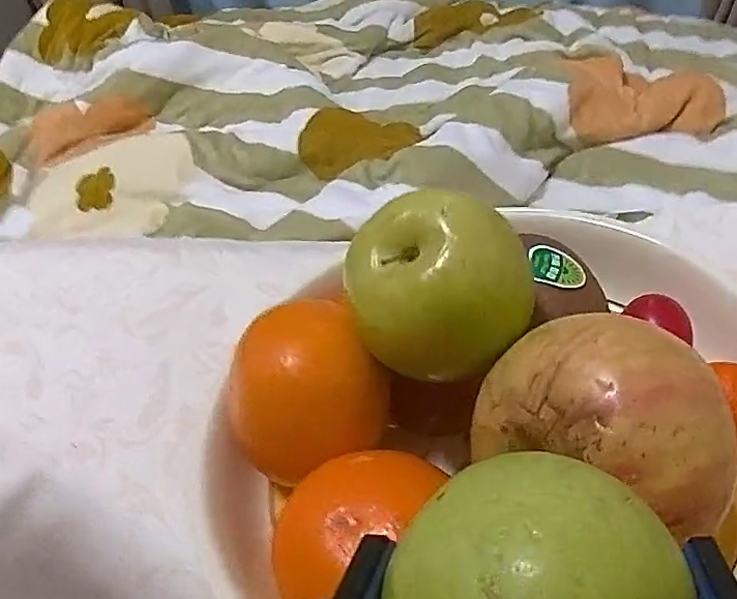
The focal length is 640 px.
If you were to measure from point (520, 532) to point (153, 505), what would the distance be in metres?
0.18

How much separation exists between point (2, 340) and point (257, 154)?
0.48 metres

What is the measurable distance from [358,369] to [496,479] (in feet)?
0.29

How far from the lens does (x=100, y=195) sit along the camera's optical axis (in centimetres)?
79.7

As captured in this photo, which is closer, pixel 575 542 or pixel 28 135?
pixel 575 542

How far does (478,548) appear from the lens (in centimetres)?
8.5

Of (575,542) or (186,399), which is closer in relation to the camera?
(575,542)

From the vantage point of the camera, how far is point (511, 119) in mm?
668

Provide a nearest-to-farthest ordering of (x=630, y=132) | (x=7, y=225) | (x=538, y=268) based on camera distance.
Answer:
(x=538, y=268)
(x=630, y=132)
(x=7, y=225)

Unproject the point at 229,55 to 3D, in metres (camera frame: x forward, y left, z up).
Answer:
(0.945, 0.236, 0.385)

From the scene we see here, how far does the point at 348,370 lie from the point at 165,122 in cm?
88.3

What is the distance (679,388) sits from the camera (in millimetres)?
127

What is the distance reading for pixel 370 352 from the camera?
184mm

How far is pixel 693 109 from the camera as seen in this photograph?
0.70m

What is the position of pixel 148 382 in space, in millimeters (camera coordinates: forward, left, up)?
(277, 101, -34)

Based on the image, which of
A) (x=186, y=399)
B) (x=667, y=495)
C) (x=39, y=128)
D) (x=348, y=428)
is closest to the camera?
(x=667, y=495)

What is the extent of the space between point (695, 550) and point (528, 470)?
0.03 meters

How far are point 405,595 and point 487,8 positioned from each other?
1174 millimetres

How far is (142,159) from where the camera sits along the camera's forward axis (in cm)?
80.5

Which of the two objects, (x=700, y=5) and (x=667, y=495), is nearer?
(x=667, y=495)

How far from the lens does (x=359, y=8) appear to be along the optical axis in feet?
3.65

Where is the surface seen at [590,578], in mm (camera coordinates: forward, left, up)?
(77, -29, -38)

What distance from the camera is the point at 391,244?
17.2cm
